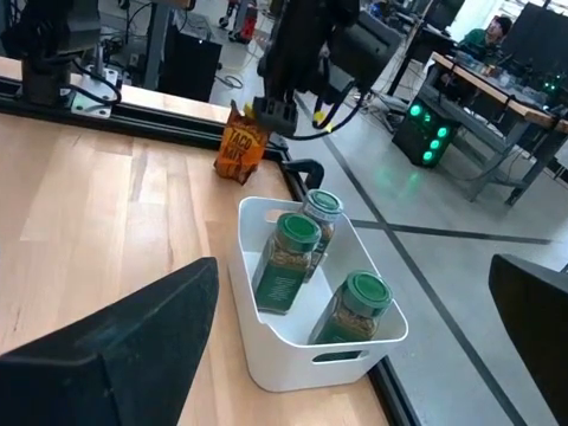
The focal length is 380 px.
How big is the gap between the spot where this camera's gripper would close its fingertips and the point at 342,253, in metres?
0.365

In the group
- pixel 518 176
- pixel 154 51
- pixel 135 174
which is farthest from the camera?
pixel 518 176

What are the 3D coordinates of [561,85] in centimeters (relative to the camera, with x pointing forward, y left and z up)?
(282.3, -216.1, 99.1)

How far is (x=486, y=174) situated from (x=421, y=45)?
1570 mm

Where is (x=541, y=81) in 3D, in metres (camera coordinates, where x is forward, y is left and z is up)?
(2.895, -2.045, 1.049)

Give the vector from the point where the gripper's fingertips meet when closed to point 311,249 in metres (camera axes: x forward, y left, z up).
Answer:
(0.265, -0.009, -0.017)

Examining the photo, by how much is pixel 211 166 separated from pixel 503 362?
69.38 inches

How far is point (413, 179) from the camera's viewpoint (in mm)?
3147

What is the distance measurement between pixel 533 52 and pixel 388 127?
142.7cm

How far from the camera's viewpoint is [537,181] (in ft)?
13.576

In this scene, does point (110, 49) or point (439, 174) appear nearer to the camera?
point (110, 49)

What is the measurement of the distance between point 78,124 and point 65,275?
299 mm

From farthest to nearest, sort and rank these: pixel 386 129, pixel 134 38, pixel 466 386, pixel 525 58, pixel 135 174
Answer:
pixel 386 129, pixel 525 58, pixel 134 38, pixel 466 386, pixel 135 174

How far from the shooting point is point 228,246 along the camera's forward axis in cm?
49.2

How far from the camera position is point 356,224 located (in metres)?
2.283

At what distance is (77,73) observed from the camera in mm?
606

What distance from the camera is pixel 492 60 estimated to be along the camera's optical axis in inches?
127.72

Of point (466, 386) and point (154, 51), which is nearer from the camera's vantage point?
point (466, 386)

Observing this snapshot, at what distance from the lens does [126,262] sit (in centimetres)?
42.1

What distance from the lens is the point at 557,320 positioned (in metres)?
0.077

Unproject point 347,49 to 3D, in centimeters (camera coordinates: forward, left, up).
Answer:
(42.1, -7.0, 18.1)

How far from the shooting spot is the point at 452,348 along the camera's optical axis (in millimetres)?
1698

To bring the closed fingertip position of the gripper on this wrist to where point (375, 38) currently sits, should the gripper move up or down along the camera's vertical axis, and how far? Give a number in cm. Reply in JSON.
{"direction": "up", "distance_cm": 21.1}

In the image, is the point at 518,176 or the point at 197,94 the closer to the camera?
the point at 197,94

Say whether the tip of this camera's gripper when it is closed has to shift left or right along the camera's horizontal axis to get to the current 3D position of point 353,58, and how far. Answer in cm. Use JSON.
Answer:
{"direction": "right", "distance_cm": 5.9}

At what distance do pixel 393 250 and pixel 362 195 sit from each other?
21.50 inches

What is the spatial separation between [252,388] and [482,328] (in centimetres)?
189.2
